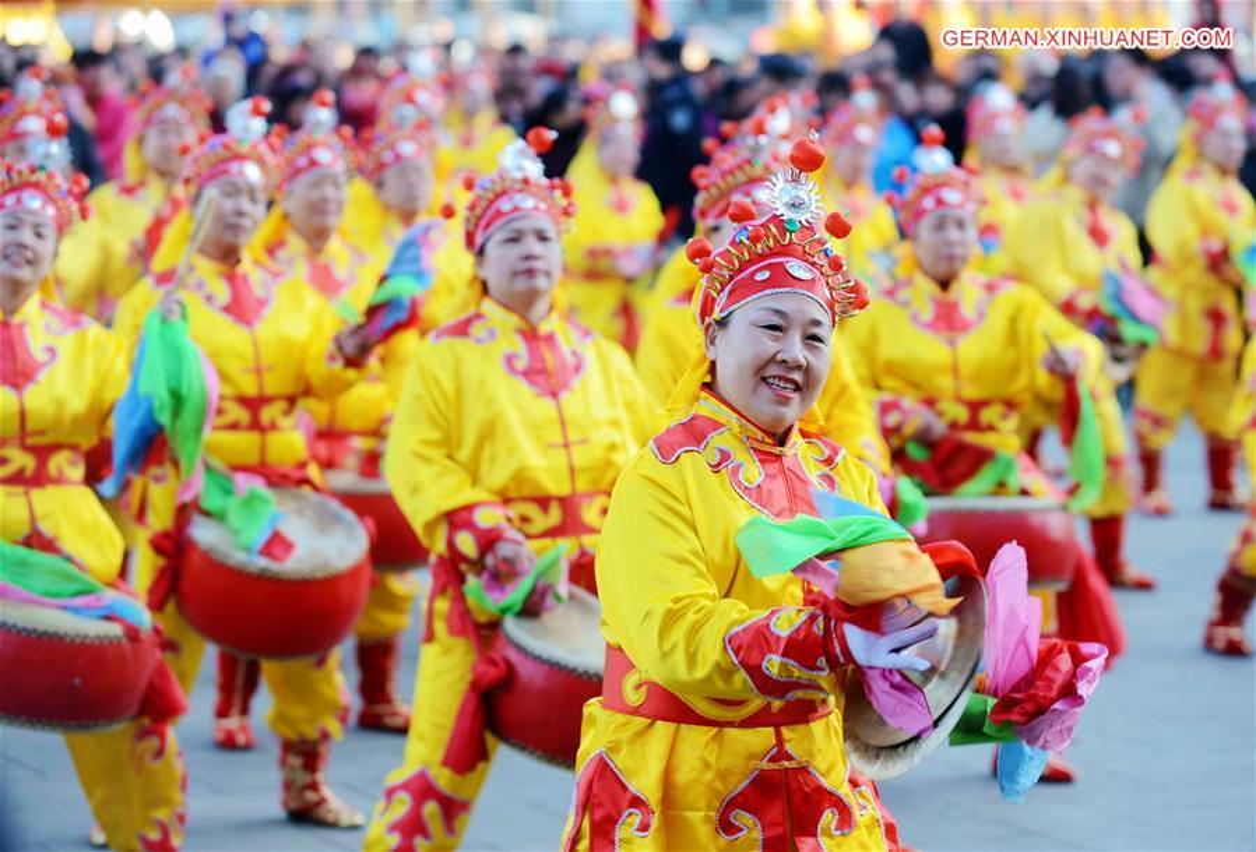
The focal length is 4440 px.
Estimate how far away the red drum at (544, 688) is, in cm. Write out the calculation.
Endpoints: (572, 586), (541, 760)
True size ≈ 37.3 cm
Size in the image = √((572 - 541)² + (760 - 586)²) = 177 px
Distance = focal length · true size / size in the image = 4440 · 37.3 / 177 = 935.7 cm
